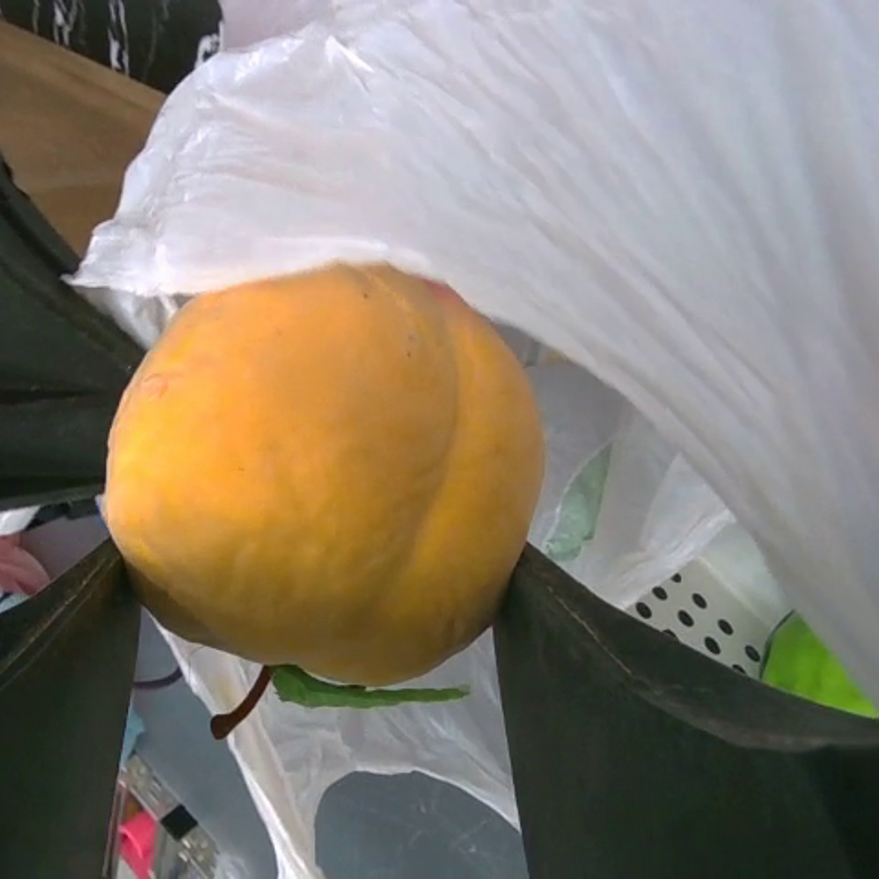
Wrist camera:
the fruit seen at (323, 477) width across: 6.7 cm
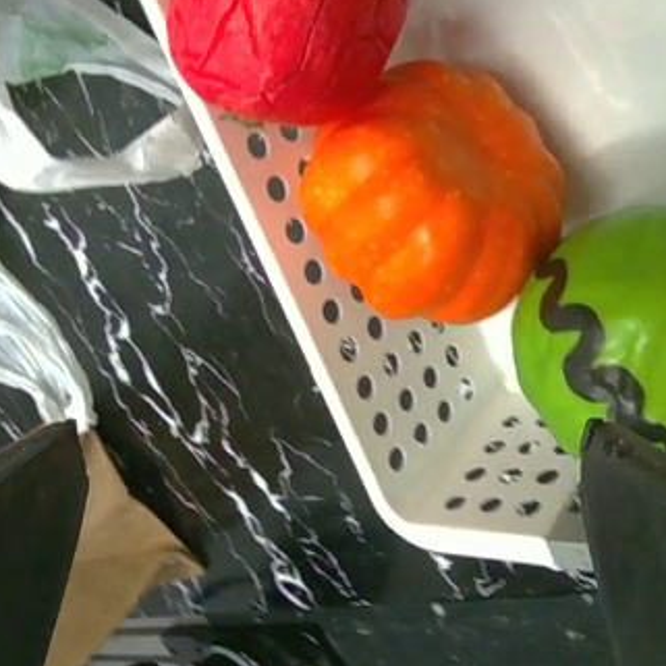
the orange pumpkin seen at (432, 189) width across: 7.7 cm
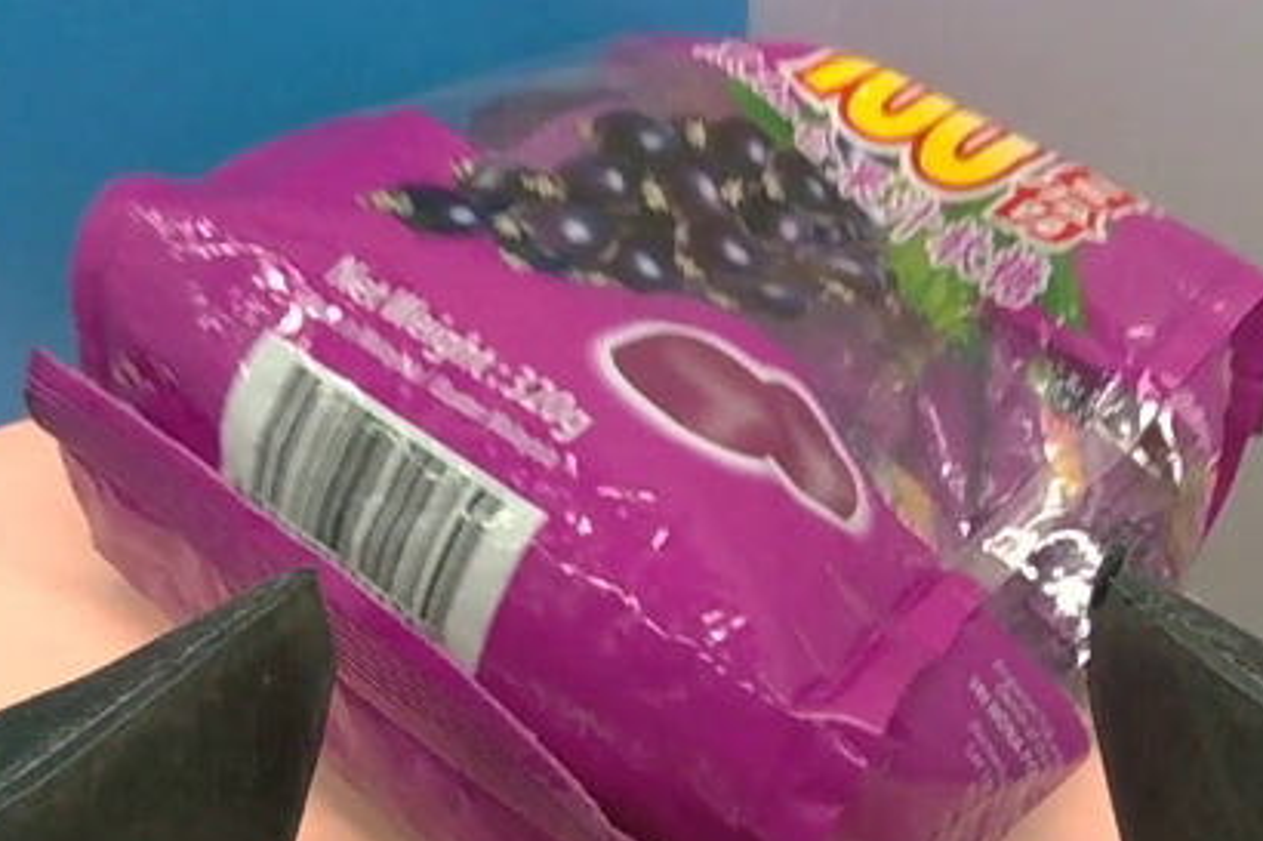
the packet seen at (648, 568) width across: 13.3 cm
